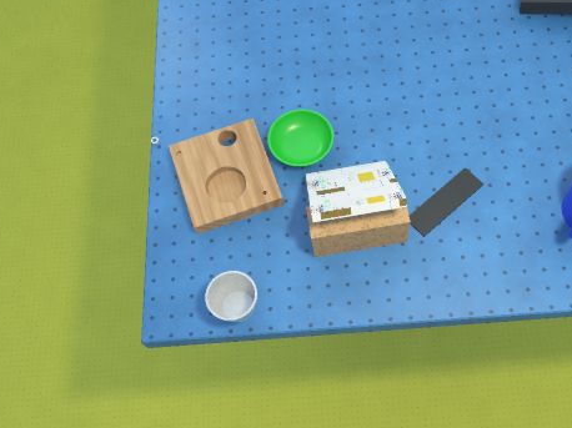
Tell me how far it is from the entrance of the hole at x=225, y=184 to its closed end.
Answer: 1.2 cm
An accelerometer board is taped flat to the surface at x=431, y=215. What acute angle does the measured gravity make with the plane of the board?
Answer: 90 degrees
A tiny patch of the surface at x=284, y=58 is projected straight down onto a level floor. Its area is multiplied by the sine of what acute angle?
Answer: 90 degrees
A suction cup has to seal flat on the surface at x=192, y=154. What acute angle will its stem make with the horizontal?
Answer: 90 degrees
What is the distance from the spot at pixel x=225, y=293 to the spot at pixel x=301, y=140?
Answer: 23.8 cm
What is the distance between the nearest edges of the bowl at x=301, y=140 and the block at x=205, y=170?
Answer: 0.7 cm
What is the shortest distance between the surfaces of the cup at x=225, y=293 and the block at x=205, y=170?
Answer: 8.5 cm
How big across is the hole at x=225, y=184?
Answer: 5.4 cm
